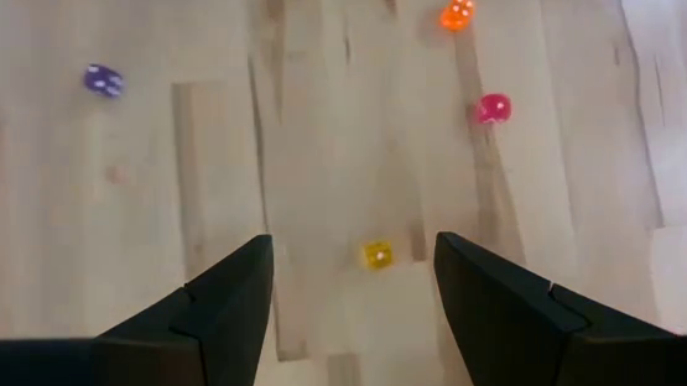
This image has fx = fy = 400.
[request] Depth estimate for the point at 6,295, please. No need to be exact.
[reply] Around 8 inches
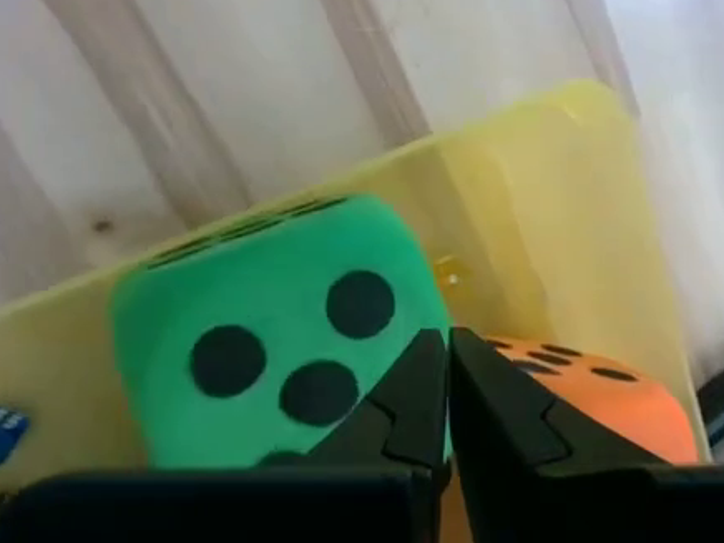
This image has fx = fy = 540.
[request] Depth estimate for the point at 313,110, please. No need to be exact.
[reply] Around 8 inches
